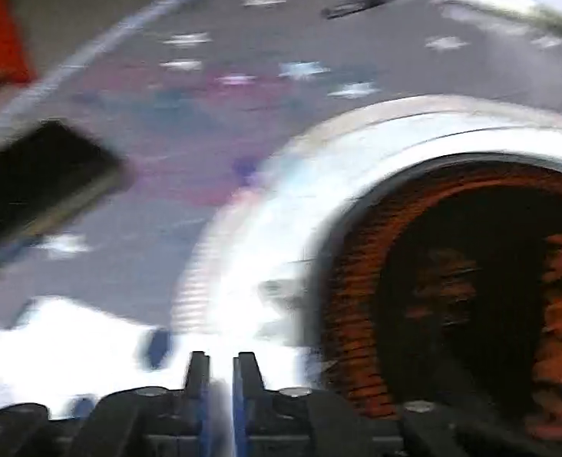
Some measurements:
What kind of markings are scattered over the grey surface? White star shapes
how far between the spot @ (x=375, y=0) and the spot at pixel (x=28, y=309)
Use centimetres. 36 centimetres
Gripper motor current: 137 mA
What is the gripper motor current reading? 137 mA
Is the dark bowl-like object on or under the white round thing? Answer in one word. On
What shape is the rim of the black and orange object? Round
Which sits further from the lens, the spot at pixel (x=169, y=361) or the spot @ (x=375, y=0)? The spot @ (x=375, y=0)
How far from the camera would you say the spot at pixel (x=39, y=198) is (centimetres)? 24 centimetres
